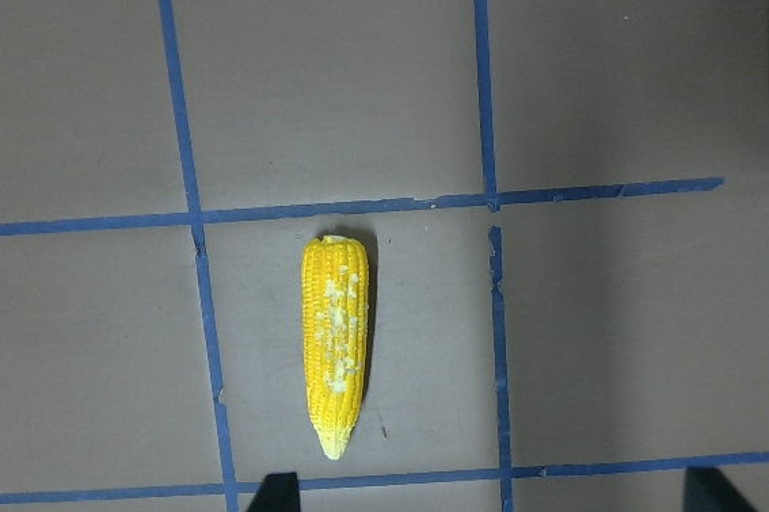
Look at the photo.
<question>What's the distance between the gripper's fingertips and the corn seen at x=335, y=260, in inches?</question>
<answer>about 12.8 in</answer>
